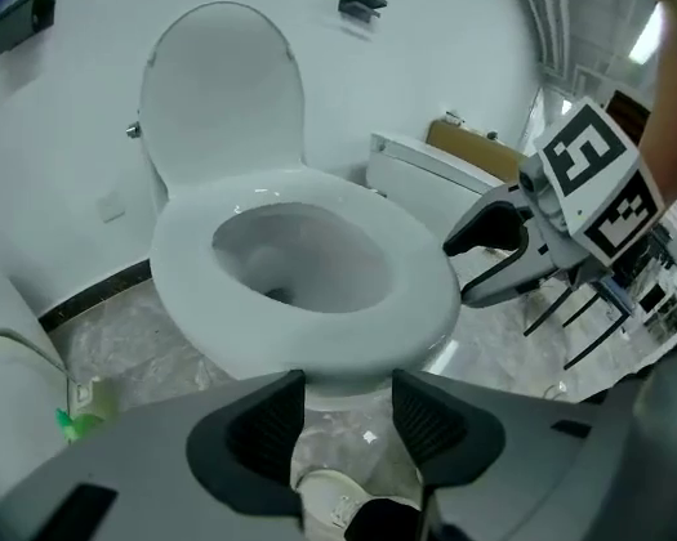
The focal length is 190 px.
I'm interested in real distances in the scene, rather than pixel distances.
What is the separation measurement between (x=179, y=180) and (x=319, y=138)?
2.215 ft

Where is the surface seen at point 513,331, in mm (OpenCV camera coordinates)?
(802, 279, 683)

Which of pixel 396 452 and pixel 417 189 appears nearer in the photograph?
pixel 396 452

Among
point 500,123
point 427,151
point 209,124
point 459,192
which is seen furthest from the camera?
point 500,123

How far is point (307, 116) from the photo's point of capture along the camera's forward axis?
688 millimetres

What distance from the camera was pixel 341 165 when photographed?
94.8cm

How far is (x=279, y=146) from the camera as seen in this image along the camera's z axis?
0.401m

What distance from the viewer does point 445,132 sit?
105.8cm

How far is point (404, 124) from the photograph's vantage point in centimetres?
98.3

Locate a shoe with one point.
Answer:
(339, 505)

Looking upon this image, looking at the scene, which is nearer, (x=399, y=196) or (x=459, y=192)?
(x=459, y=192)

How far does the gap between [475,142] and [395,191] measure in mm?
779

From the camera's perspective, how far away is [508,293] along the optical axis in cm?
14.0

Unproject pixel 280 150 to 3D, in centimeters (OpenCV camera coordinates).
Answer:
(-13.6, -28.2, 40.6)

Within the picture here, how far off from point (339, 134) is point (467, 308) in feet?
3.268

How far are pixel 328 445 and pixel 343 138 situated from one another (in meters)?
1.188

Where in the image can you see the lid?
[221, 84]

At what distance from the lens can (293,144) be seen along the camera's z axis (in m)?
0.416

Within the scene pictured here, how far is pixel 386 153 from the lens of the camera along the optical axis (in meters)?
0.739
